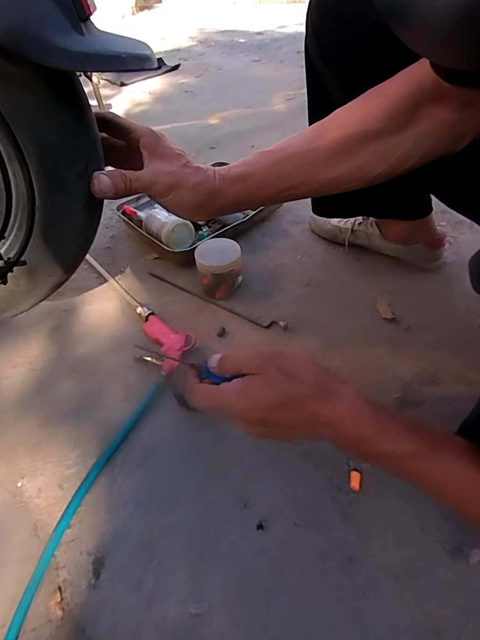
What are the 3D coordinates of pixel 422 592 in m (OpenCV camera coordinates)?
(0.166, 0.244, 0.381)

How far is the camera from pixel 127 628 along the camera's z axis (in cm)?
35.8

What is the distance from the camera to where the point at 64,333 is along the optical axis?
602 mm

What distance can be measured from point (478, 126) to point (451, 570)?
1.365 ft

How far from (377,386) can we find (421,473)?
0.830 ft

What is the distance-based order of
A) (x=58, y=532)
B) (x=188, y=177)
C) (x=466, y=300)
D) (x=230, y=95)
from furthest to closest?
1. (x=230, y=95)
2. (x=466, y=300)
3. (x=58, y=532)
4. (x=188, y=177)

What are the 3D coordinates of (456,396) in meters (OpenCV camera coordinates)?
(0.279, 0.091, 0.498)

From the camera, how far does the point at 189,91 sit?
1677 mm

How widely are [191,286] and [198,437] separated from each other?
0.302 m

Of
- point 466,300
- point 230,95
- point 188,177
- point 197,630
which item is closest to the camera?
point 188,177

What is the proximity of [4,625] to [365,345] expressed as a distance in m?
0.521

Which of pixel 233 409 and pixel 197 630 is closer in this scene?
pixel 233 409

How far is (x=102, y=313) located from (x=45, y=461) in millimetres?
261

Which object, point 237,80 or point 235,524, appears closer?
point 235,524

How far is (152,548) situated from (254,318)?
344 mm

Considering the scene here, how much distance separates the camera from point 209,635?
35.1 cm

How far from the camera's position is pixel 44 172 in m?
0.258

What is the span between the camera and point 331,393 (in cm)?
30.5

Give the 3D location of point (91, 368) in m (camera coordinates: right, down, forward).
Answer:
(-0.235, 0.069, 0.558)

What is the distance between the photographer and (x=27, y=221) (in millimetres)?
289

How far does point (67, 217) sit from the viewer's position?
289 mm

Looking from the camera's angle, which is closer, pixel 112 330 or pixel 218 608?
pixel 218 608

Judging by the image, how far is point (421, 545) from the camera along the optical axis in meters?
0.402
